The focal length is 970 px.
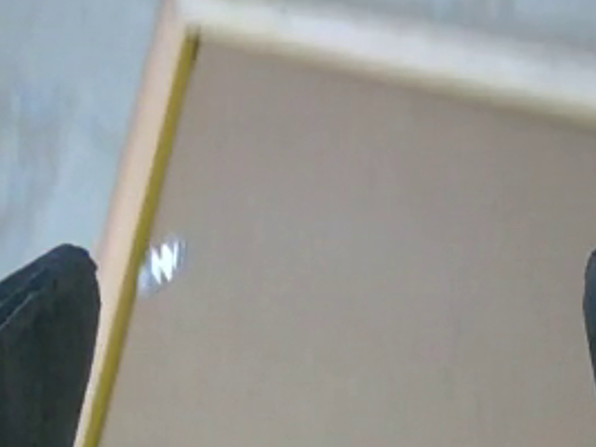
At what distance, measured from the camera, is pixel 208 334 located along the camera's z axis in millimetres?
339

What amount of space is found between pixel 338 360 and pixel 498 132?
0.088 meters

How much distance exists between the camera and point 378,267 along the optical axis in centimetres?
30.6

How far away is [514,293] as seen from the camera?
28.0 cm

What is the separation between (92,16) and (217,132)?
79mm

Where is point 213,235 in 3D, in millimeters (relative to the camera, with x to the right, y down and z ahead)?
(-29, 4, 341)

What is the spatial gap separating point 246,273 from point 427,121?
82 millimetres

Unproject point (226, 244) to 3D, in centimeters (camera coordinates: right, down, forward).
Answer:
(-2.4, 0.7, 33.8)

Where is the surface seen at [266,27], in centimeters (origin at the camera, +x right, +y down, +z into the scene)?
(-1.1, -6.8, 33.4)

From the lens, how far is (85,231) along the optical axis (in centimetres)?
37.4

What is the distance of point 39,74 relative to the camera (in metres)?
0.390

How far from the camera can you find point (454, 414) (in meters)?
0.289

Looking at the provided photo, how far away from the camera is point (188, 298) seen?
345mm

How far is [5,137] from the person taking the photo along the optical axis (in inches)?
15.70

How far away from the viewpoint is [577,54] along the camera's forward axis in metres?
0.276
